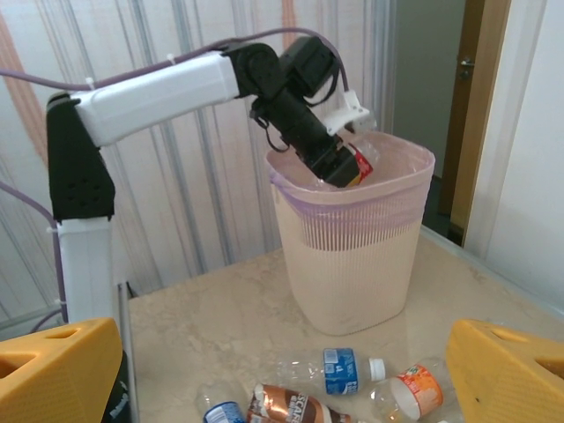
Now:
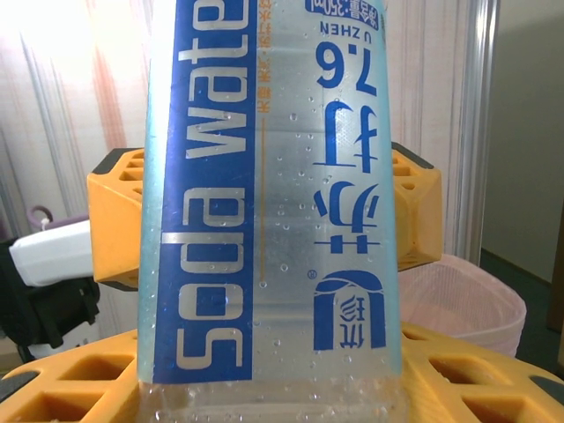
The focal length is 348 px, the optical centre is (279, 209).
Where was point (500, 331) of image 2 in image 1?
[416, 175]
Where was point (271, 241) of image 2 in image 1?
out of view
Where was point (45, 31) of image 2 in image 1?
out of view
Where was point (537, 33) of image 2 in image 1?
out of view
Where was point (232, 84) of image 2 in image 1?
out of view
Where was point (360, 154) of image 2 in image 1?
out of view
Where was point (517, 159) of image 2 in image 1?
[415, 67]
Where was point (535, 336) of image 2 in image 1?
[430, 221]
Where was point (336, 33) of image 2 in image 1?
out of view
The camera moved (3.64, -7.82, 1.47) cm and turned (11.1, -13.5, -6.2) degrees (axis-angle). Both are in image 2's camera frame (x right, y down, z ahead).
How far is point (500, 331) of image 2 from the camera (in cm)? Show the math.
In image 1: (416, 175)
Lens distortion: small
With the camera's turn undone = (416, 175) rotated by (-11.1, 13.5, 6.2) degrees = (523, 265)
Parallax in y = 265 - 331 = -66 px
Pixels from centre = 265 - 209 = 56 px
Depth = (focal length * move down - pixels from centre * move ahead) / parallax = (348 * (-7.82) - 56 * 1.47) / (-66) = (-2721.36 - 82.32) / (-66) = -2803.68 / (-66) = 42.5 cm
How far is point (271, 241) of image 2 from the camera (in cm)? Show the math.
In image 1: out of view, so can't triangulate
Depth by eye: about 5.9 cm
